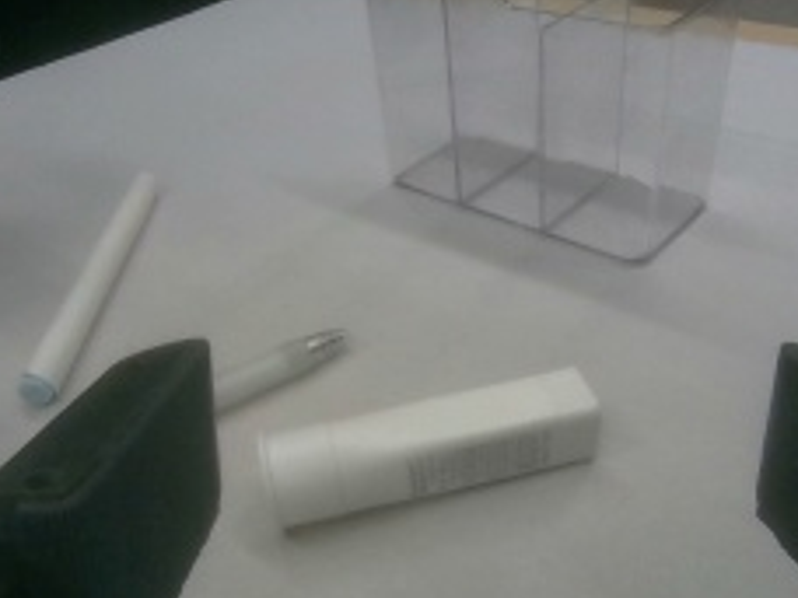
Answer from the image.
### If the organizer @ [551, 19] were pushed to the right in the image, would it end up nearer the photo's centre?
no

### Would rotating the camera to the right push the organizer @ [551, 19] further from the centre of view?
no

